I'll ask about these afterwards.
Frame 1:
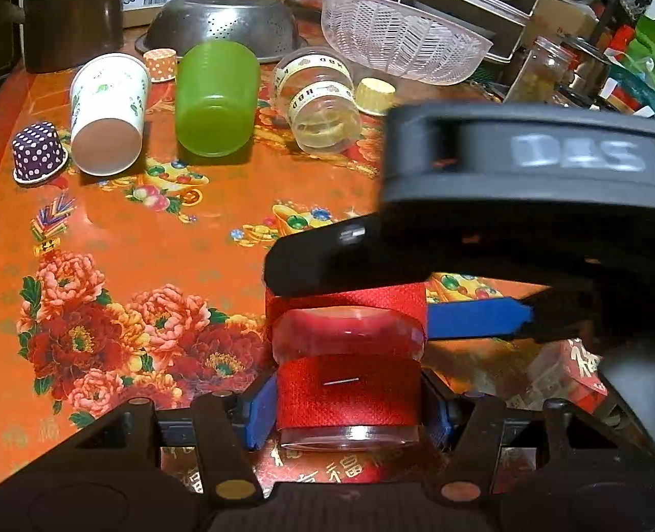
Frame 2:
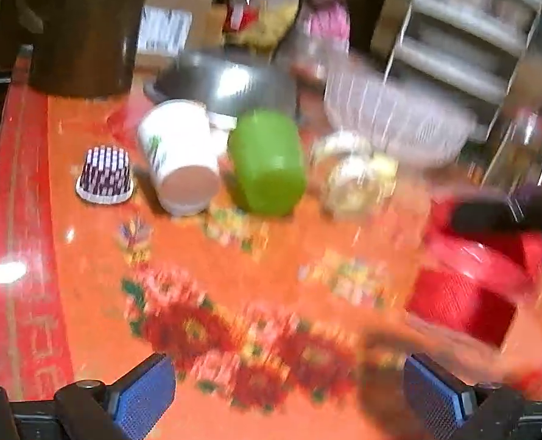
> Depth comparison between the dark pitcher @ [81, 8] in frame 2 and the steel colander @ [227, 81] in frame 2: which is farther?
steel colander
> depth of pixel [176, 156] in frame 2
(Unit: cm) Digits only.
34.1
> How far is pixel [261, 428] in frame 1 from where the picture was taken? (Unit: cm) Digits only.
11.2
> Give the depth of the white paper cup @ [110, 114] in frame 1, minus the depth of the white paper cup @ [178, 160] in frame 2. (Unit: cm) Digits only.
-14.1
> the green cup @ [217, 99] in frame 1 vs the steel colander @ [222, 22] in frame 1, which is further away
steel colander
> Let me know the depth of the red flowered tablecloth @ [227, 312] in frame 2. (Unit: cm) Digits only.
28.6
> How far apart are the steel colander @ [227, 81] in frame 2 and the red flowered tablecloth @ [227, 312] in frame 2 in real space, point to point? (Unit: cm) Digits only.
39.0
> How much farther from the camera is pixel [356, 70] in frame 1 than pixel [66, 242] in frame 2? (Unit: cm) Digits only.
15.0
